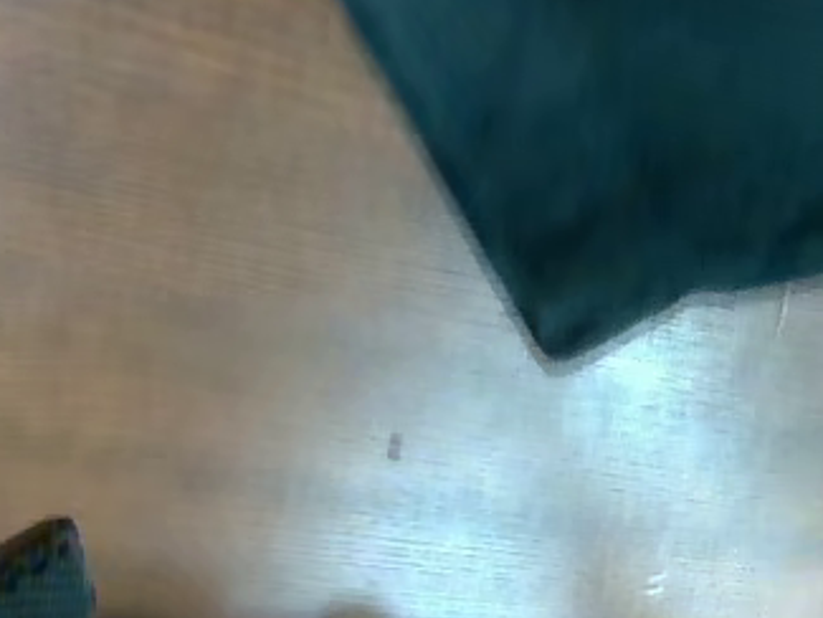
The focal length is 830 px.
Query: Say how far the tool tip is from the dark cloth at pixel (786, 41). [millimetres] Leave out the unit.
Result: 84
